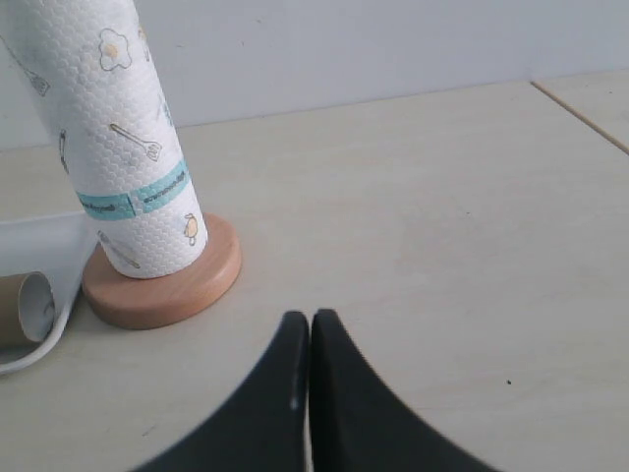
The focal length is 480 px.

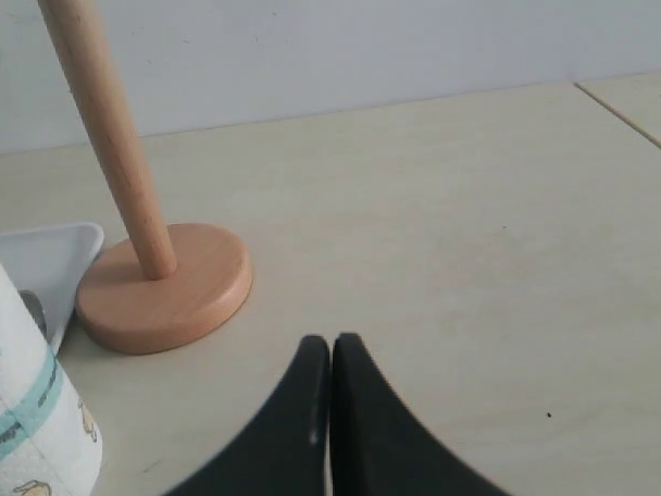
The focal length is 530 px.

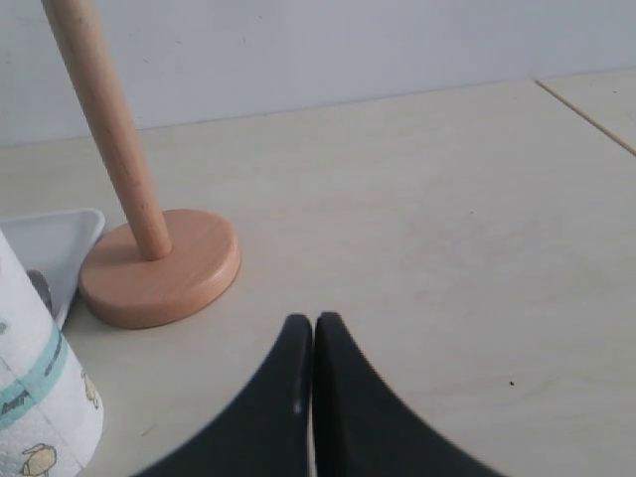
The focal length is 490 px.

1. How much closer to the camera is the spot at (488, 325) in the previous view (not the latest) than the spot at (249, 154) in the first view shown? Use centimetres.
22.8 cm
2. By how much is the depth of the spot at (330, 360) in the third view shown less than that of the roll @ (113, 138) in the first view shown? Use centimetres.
20.6 cm
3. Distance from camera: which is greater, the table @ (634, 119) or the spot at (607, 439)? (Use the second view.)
the table @ (634, 119)
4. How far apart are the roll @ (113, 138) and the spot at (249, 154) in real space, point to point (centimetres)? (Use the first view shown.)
29.1 cm
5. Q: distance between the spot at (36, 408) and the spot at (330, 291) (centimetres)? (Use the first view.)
21.2 cm
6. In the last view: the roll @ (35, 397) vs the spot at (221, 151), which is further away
the spot at (221, 151)
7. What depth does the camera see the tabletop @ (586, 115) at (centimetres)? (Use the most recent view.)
58.5 cm
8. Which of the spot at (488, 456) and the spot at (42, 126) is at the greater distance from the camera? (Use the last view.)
the spot at (42, 126)
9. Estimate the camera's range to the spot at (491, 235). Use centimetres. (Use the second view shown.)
43.5 cm
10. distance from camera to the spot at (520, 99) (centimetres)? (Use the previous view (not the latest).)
65.2 cm
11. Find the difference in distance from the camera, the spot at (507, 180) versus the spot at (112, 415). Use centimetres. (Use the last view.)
17.9 cm
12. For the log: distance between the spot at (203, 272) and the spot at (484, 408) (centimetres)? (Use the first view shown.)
21.9 cm
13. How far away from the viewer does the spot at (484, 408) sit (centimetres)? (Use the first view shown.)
28.5 cm
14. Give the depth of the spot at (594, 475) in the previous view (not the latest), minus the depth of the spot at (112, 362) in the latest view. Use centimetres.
-6.9 cm
